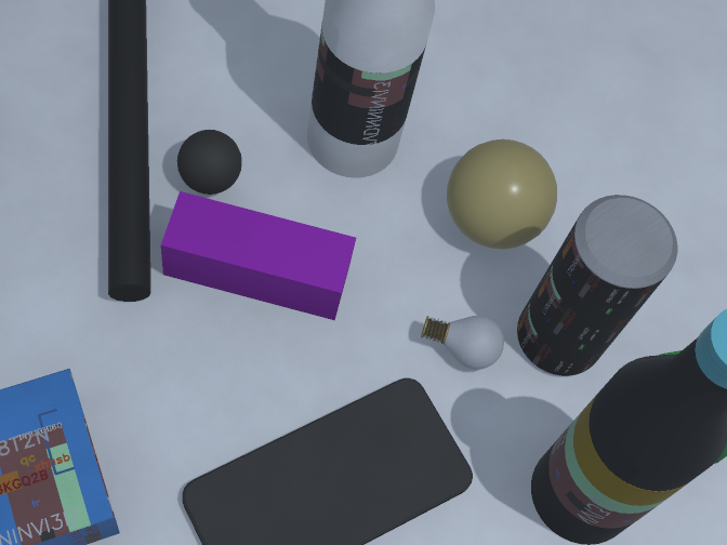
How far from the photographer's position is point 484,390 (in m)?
0.698

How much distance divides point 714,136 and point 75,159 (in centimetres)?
42.1

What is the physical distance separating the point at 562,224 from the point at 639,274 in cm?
16.7

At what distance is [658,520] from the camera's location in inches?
26.64

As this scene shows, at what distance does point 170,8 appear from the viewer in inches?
31.16

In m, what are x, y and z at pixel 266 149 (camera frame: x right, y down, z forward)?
(-0.062, -0.079, 0.752)

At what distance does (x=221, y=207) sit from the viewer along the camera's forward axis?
68.5 centimetres

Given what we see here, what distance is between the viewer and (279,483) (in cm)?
65.1

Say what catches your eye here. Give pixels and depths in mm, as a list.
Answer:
- block [256,255]: 675 mm
- ball [502,194]: 686 mm
- bottle [652,428]: 526 mm

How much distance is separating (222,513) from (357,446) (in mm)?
85

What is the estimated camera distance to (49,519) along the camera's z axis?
598 millimetres

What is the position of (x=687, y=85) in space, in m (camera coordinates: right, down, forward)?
(0.221, -0.127, 0.812)

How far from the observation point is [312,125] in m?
0.734

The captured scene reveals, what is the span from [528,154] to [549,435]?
0.165 meters

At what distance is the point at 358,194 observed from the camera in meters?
0.746
